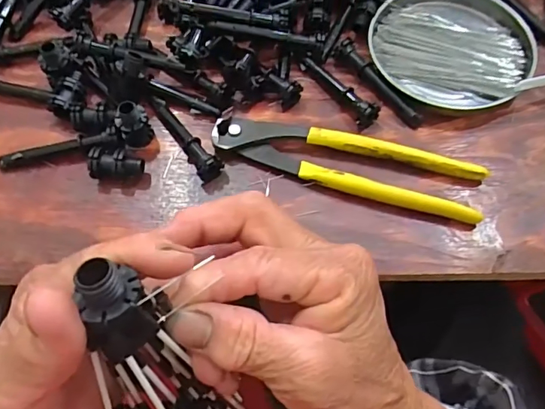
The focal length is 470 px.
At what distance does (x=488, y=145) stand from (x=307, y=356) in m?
0.268

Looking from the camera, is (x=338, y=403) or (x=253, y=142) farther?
(x=253, y=142)

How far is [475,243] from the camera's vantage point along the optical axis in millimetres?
339

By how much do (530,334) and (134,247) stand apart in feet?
3.175

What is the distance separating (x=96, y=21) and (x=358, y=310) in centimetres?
37.3

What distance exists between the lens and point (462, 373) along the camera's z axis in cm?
25.6

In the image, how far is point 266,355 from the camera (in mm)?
186

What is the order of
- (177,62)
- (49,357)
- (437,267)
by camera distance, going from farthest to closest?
(177,62) → (437,267) → (49,357)

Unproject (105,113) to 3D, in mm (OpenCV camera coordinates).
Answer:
(-128, -70, 361)

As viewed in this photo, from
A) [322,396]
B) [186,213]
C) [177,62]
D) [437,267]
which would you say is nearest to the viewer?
[322,396]

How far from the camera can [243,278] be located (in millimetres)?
194

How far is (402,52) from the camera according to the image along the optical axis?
0.405 meters

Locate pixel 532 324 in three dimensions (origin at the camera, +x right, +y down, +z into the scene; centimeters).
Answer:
(50.3, 23.2, 91.2)

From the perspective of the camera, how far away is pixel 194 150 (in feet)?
1.167

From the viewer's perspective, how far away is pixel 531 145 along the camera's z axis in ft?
1.220

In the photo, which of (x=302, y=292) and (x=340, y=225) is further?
(x=340, y=225)

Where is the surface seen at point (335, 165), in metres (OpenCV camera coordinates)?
(0.049, -0.031, 0.369)

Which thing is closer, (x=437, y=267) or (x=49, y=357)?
(x=49, y=357)

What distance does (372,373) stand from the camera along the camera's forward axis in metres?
0.195

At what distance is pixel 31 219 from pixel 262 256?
0.749ft

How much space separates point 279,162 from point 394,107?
10.7cm

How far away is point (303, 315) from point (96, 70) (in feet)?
1.009

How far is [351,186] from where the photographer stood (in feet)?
1.139
